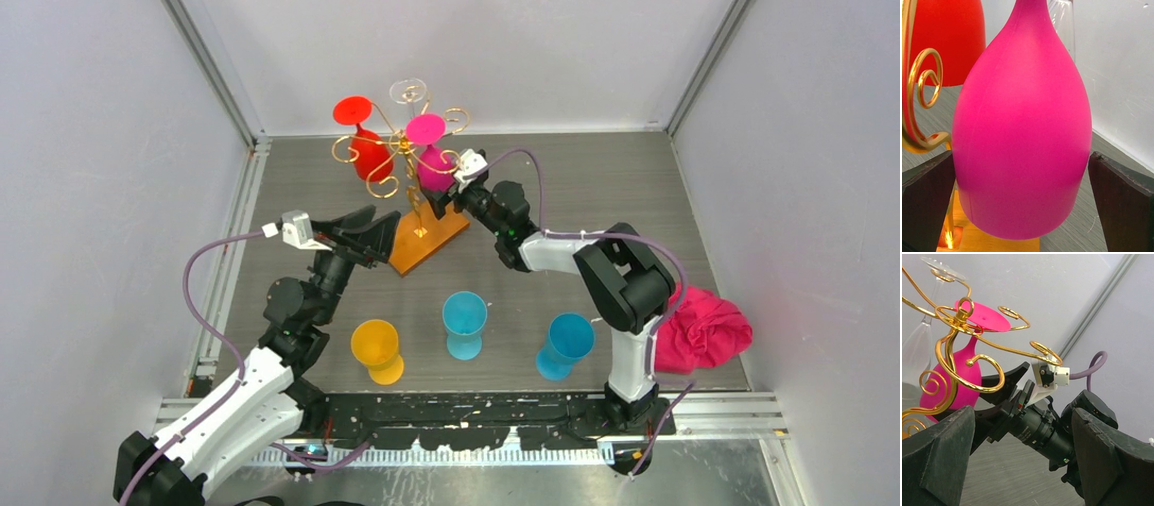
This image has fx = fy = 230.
> sideways move needed to align with the rack at x=947, y=355? Tell me briefly.
Maybe 8.9cm to the left.
> How far ahead of your fingertips is the rack at x=947, y=355, counting only the way the gripper faces? Tell me briefly.
11.4cm forward.
